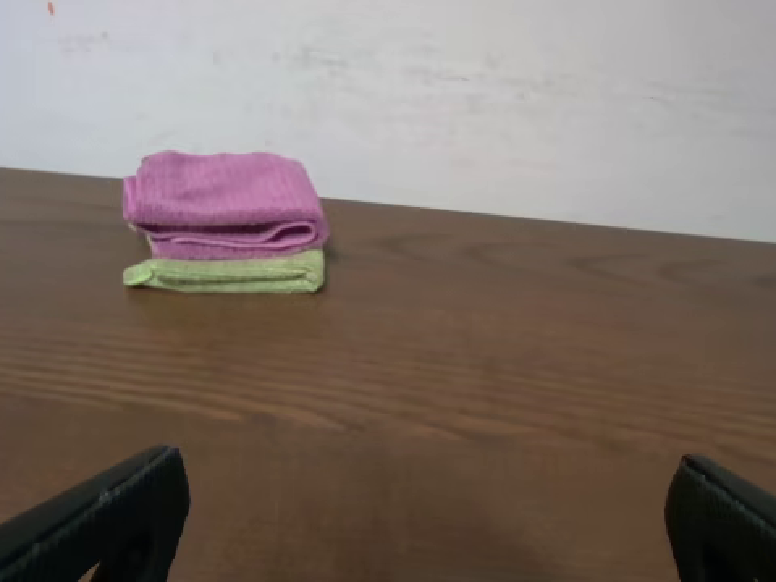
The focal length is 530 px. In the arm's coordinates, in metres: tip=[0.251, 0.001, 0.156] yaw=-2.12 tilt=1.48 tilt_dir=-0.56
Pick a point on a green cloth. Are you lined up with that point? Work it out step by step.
Green cloth: at (282, 274)
Spot straight below the gripper: below the picture
Offset right in the picture: about -0.101 m
Offset up in the picture: about 0.309 m
Picture right, in the arm's axes = (cos(yaw), sin(yaw)) = (cos(-2.12), sin(-2.12)) = (-0.522, -0.853)
Picture up, in the arm's axes = (-sin(yaw), cos(yaw)) = (0.853, -0.522)
Move = offset right * picture right + offset up * picture up = -0.101 * (-0.522, -0.853) + 0.309 * (0.853, -0.522) = (0.316, -0.075) m
Target = tip + move = (0.251, 0.001) + (0.316, -0.075) = (0.567, -0.074) m
Length of the move = sqrt(0.316^2 + (-0.075)^2) = 0.325 m
Lined up (within 0.02 m)? 0.325 >= 0.02, so no
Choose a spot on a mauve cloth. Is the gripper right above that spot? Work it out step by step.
Mauve cloth: at (223, 204)
Spot straight below the gripper: below the picture
Offset right in the picture: about -0.152 m
Offset up in the picture: about 0.334 m
Picture right, in the arm's axes = (cos(yaw), sin(yaw)) = (cos(-2.12), sin(-2.12)) = (-0.522, -0.853)
Picture up, in the arm's axes = (-sin(yaw), cos(yaw)) = (0.853, -0.522)
Move = offset right * picture right + offset up * picture up = -0.152 * (-0.522, -0.853) + 0.334 * (0.853, -0.522) = (0.364, -0.045) m
Target = tip + move = (0.251, 0.001) + (0.364, -0.045) = (0.615, -0.044) m
Length of the move = sqrt(0.364^2 + (-0.045)^2) = 0.367 m
Lined up (within 0.02 m)? 0.367 >= 0.02, so no
